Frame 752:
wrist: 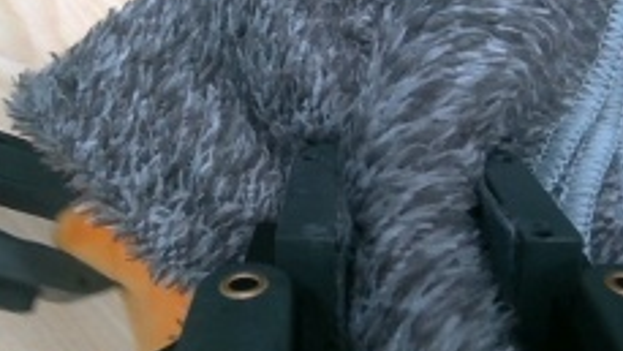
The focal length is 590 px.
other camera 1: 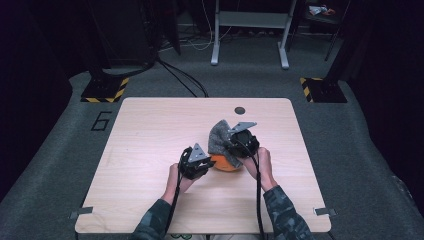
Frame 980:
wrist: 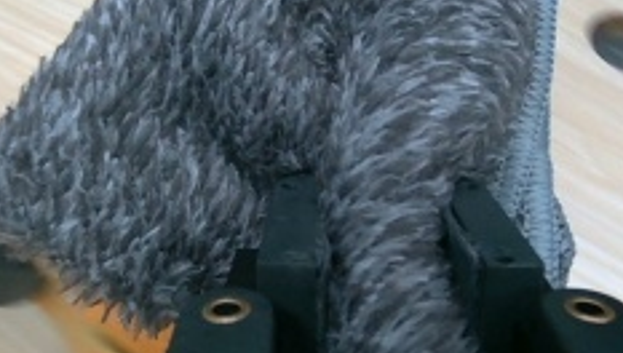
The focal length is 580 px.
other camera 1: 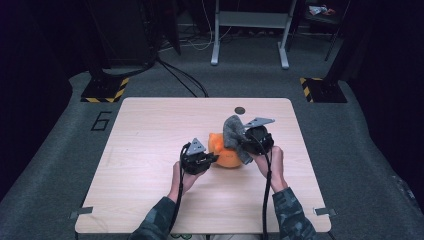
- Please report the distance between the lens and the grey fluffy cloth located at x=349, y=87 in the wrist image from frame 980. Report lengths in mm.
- 110 millimeters.
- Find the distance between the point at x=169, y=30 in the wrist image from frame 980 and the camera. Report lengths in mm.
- 119 millimeters.
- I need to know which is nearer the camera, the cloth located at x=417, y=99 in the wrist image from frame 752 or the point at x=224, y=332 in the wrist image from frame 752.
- The point at x=224, y=332 in the wrist image from frame 752.
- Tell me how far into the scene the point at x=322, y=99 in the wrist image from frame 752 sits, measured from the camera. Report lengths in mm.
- 106 millimeters.
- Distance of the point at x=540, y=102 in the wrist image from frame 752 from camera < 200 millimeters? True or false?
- True.
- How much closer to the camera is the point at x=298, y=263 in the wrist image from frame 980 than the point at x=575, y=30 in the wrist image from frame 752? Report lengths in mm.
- 32 millimeters.
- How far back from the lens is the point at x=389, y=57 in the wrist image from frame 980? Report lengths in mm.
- 107 millimeters.
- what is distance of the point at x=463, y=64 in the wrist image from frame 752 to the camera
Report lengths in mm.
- 97 millimeters.
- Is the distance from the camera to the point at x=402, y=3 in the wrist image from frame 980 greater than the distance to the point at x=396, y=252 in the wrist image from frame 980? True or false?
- True.
